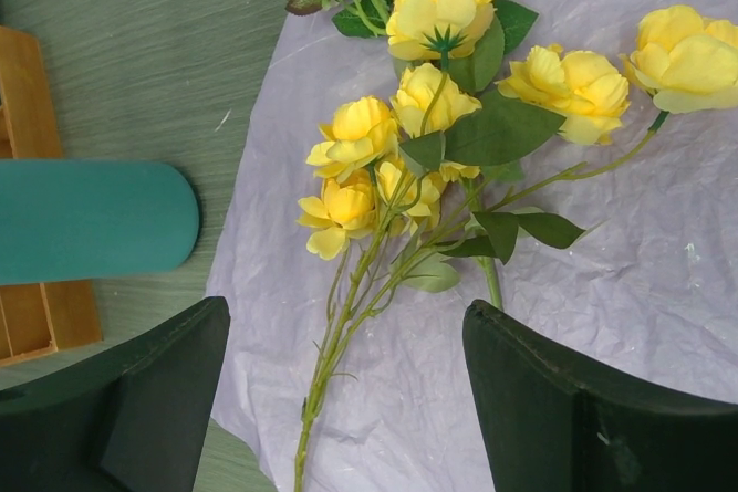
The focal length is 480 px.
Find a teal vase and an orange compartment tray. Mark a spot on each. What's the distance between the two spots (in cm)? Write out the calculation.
Teal vase: pixel (44, 223), depth ≈ 31.0 cm
Orange compartment tray: pixel (9, 134), depth ≈ 48.0 cm
Gap in the image plane ≈ 17.8 cm
Depth gap = 48.0 − 31.0 = 17.0 cm
Distance = √(gap in the image plane² + depth gap²) = √(17.8² + 17.0²) = 24.6 cm
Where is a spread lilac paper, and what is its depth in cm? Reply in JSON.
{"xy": [707, 257], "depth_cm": 23.6}
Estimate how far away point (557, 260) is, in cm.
27.6
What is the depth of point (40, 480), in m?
0.062
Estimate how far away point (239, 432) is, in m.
0.412
